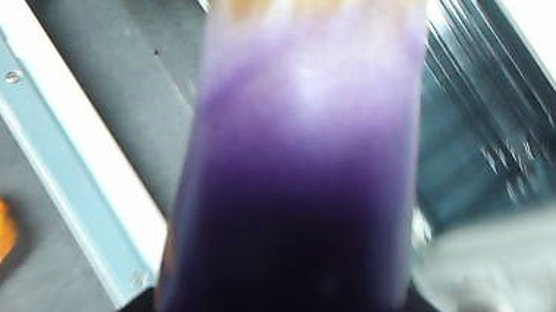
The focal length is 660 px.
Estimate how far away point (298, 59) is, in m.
0.088
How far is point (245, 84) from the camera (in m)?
0.089
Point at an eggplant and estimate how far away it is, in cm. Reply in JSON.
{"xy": [289, 197], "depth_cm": 8.6}
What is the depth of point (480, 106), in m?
0.358
